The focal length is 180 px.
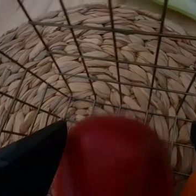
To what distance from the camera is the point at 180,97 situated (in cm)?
17.7

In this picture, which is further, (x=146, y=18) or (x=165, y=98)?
(x=146, y=18)

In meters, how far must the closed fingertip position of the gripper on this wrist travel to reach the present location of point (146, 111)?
0.078

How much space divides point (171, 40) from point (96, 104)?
0.117 m

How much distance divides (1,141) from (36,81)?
0.078m

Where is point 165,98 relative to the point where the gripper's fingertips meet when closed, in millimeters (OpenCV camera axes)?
(50, -19, 73)

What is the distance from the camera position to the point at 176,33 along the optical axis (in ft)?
0.669

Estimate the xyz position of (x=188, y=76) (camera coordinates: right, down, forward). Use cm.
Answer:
(9.9, -2.3, 18.4)

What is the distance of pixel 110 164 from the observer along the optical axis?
9.4 cm

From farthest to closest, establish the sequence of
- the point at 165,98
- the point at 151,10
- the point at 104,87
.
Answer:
1. the point at 151,10
2. the point at 104,87
3. the point at 165,98

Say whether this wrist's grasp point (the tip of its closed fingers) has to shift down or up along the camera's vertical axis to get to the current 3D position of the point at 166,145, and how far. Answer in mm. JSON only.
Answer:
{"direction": "down", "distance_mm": 27}

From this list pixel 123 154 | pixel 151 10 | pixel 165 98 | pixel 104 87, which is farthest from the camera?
pixel 151 10

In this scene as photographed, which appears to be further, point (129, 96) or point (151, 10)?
point (151, 10)

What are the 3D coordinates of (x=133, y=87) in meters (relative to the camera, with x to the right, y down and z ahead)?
(0.039, -0.012, 0.194)

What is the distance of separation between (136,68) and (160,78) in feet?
0.096

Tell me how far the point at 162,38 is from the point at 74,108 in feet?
0.435

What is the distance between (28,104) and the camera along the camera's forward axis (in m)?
0.202

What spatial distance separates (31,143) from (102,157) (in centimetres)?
3.8

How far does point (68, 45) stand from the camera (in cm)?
23.0

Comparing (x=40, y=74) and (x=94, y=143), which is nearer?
(x=94, y=143)

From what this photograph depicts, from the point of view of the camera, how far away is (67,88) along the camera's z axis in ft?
0.693

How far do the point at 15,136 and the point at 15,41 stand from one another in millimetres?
129

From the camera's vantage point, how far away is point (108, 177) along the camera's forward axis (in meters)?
0.095

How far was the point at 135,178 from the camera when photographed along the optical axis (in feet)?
0.307

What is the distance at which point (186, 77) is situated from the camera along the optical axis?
18.3cm

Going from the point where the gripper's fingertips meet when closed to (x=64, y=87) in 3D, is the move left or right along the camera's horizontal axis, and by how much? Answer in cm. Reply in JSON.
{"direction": "left", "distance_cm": 6.0}

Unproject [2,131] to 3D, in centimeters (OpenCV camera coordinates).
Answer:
(-10.5, 3.8, 20.8)
